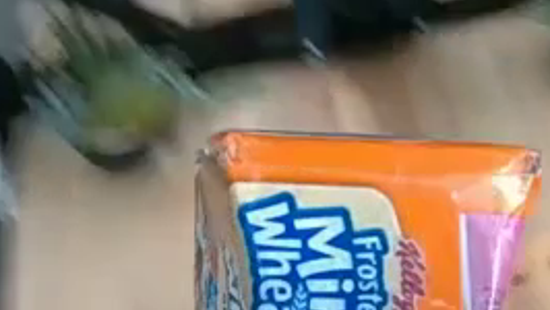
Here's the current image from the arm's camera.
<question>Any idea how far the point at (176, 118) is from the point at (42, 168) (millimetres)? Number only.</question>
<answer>139</answer>
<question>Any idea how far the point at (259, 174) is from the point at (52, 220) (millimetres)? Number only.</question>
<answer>559</answer>
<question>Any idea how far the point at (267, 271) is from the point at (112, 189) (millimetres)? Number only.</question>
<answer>556</answer>
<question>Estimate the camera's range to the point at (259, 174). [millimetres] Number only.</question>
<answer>82</answer>
